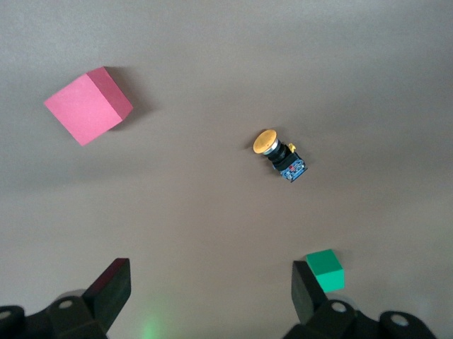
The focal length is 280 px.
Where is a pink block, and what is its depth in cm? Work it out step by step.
Location: (92, 105)
Opposite edges: (63, 125), (117, 86)
Size in the image = √((117 − 63)² + (125 − 86)²) = 67 px
Real size ≈ 7.5 cm
Depth = focal length × real size ÷ size in the image = 280 × 7.5 ÷ 67 = 31.3 cm
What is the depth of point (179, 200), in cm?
42.8
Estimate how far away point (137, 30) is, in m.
0.315
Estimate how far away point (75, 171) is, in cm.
38.9
